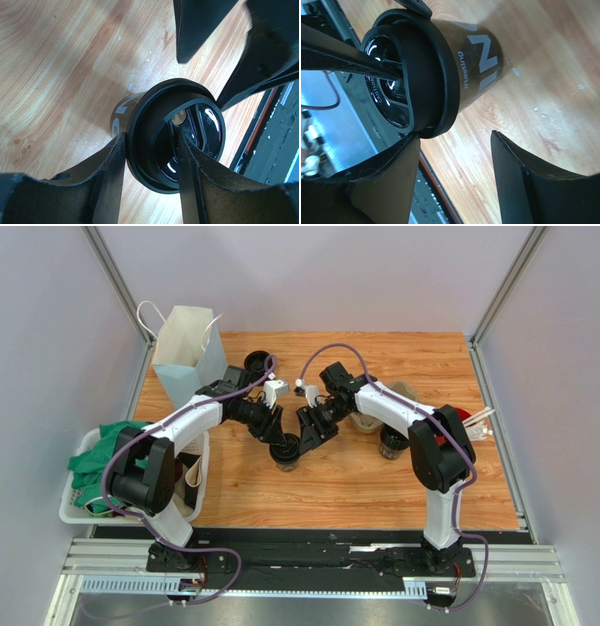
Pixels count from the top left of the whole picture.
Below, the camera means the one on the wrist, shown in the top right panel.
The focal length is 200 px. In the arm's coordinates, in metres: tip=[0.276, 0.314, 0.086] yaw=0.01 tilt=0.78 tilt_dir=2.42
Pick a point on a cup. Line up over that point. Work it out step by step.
Cup: at (465, 60)
Going straight down, the gripper lands at: (501, 104)
Gap right in the image: about 0.008 m (measured parallel to the ground, though from here the point appears left of the landing spot)
Gap up in the image: about 0.054 m
Image right, in the arm's axes = (cos(yaw), sin(yaw)) = (cos(0.01), sin(0.01)) = (1.000, 0.010)
Image up, in the arm's axes = (-sin(yaw), cos(yaw)) = (-0.010, 1.000)
Move = gap right * image right + gap up * image up = 0.008 * (1.000, 0.010) + 0.054 * (-0.010, 1.000) = (0.007, 0.054) m
Goal = tip + move = (0.276, 0.314) + (0.007, 0.054) = (0.283, 0.368) m
Length of the move = sqrt(0.007^2 + 0.054^2) = 0.054 m
Lined up before moving (within 0.02 m)? 0.054 >= 0.02, so no
